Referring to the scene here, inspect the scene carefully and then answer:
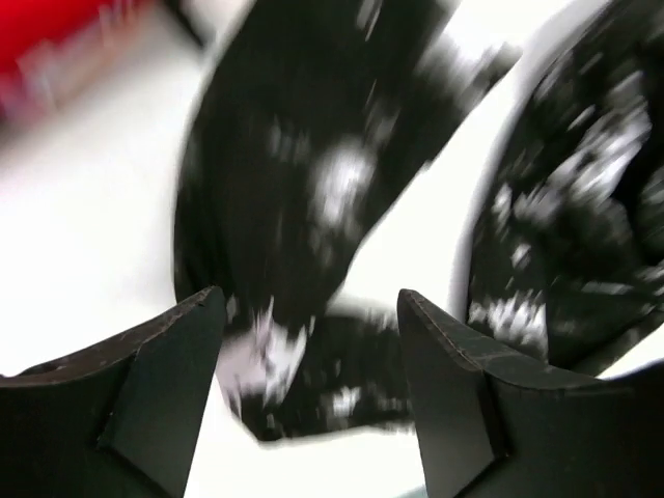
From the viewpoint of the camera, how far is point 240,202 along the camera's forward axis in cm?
27.4

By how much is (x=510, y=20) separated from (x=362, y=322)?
9.42 inches

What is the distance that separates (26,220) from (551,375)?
13.65 inches

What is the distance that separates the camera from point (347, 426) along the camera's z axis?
291 millimetres

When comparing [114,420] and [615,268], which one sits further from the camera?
[615,268]

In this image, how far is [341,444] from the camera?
346 millimetres

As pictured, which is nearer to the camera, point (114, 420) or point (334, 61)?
point (114, 420)

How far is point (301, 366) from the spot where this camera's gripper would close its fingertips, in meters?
0.154

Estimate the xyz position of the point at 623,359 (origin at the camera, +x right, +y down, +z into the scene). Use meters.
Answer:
(0.252, 0.090, 0.340)

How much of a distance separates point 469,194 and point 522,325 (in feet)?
0.348

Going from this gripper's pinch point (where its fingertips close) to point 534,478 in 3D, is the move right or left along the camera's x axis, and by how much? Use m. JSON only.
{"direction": "right", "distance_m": 0.036}

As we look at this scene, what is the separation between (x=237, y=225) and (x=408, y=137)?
13.6cm

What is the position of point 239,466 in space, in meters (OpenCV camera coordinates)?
(-0.073, 0.182, 0.345)

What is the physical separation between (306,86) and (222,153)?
0.235 feet

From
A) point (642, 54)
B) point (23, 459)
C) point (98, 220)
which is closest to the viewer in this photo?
point (23, 459)

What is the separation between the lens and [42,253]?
302 millimetres

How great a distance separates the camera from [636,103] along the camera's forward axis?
242 millimetres

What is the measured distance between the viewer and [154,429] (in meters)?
0.093

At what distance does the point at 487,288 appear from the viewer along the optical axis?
303 mm

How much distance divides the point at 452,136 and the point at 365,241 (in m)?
0.100

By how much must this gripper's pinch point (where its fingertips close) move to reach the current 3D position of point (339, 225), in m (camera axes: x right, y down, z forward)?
(0.016, -0.036, 0.137)

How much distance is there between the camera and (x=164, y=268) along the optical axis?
0.308 metres

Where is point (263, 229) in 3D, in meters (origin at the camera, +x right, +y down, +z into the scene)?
(-0.041, -0.016, 0.276)

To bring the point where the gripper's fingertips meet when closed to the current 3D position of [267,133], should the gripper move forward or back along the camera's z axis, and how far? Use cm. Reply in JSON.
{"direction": "forward", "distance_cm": 12.2}

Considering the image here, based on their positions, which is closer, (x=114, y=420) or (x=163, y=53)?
(x=114, y=420)

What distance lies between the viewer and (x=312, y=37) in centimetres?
26.6

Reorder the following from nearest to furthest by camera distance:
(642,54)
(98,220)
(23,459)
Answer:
(23,459) < (642,54) < (98,220)
